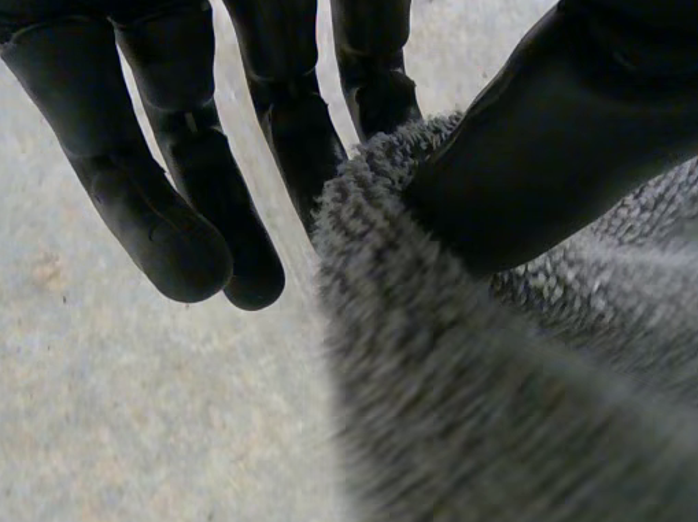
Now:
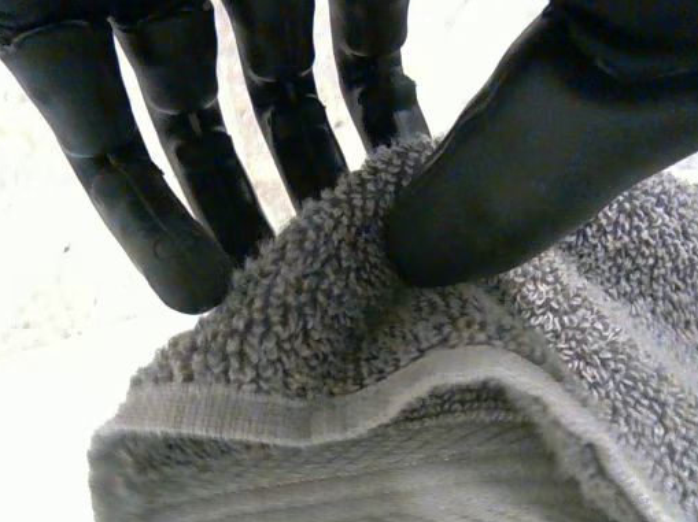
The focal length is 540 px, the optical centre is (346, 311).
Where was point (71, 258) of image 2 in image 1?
out of view
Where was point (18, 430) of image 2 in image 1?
out of view
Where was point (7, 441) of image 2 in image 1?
out of view
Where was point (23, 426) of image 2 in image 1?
out of view
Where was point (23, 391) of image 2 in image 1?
out of view
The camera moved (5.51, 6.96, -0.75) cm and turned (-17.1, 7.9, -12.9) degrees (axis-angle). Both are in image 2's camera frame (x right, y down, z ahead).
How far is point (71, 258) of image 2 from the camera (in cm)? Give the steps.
Same point in image 1: out of view, so can't triangulate
Depth by eye: about 59.1 cm
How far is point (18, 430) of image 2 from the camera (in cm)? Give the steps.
Same point in image 1: out of view, so can't triangulate
Depth by eye: about 40.9 cm
